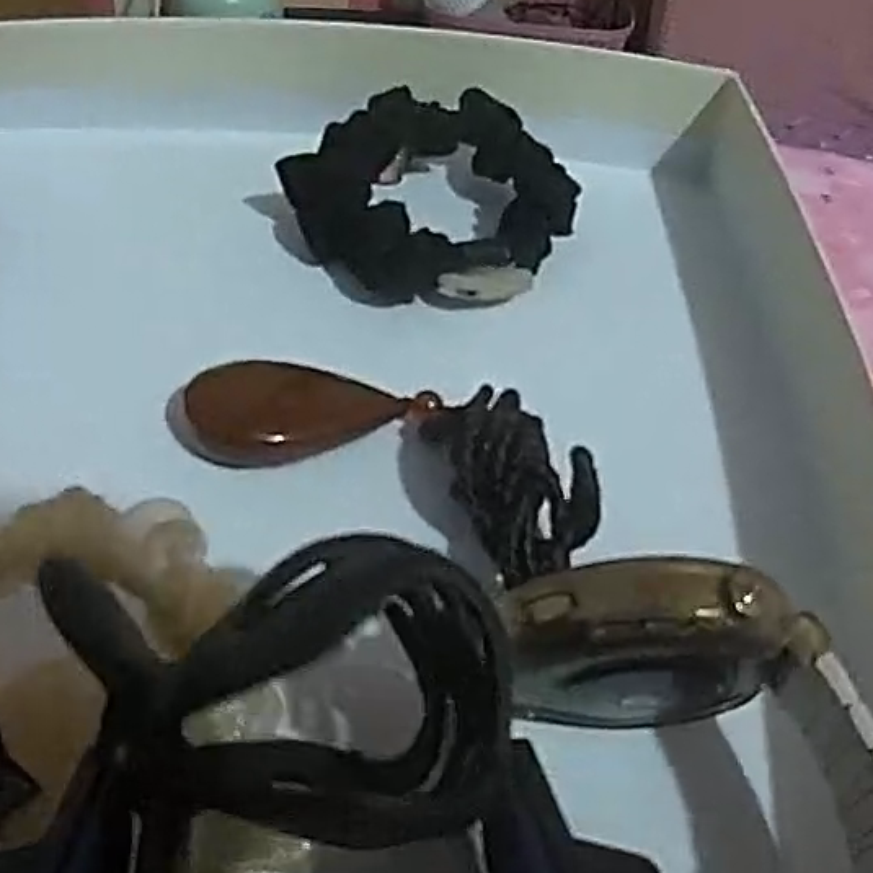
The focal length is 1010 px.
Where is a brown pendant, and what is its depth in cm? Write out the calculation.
Position in the image: (239, 410)
Endpoints: (181, 413), (423, 413)
Span in the image = 423 − 181 = 242 px
Physical span ≈ 4.5 cm
Depth = focal length × physical span ÷ span in the image = 1010 × 4.5 ÷ 242 = 18.8 cm
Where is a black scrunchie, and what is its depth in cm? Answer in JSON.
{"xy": [358, 232], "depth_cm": 21.0}
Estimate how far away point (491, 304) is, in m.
0.21
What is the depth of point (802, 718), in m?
0.12
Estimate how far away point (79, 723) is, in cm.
13.1
